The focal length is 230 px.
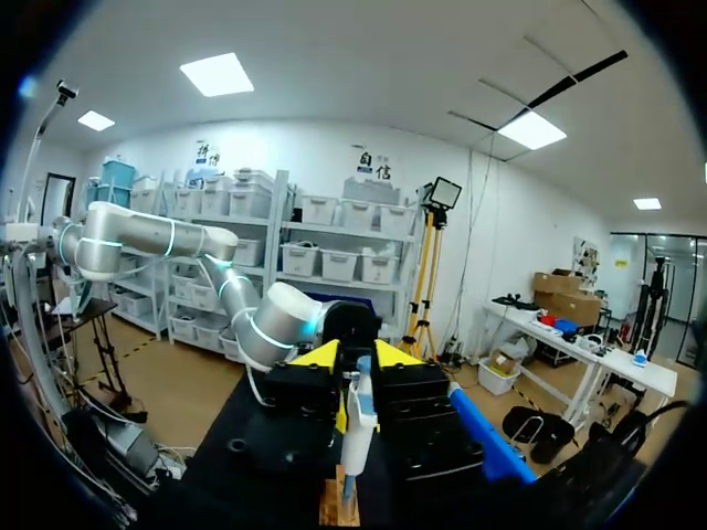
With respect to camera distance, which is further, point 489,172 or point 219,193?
point 489,172

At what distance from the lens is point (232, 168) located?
2229mm

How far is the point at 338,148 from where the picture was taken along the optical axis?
2.322 metres

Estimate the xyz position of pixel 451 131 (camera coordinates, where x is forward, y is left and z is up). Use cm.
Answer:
(218.2, -103.7, 140.7)

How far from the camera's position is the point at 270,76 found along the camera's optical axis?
1468 mm

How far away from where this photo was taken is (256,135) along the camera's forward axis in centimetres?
222.8

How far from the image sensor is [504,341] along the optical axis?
259.8 centimetres

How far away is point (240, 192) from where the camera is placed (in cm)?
174.8

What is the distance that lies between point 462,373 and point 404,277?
1290 millimetres

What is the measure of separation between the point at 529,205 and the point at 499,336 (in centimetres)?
185.9

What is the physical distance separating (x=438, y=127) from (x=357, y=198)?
1.209 meters

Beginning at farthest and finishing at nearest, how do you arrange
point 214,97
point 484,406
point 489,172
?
point 489,172
point 214,97
point 484,406

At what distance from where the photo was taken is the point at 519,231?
2582 mm

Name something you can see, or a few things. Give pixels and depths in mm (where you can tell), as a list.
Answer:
- pipette (356, 431): 133 mm
- rack (331, 511)

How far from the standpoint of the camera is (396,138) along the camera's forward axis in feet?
7.760

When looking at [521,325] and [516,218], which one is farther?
[516,218]

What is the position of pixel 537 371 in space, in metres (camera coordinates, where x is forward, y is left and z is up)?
(1.981, -2.212, -1.404)

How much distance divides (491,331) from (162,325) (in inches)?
155.28
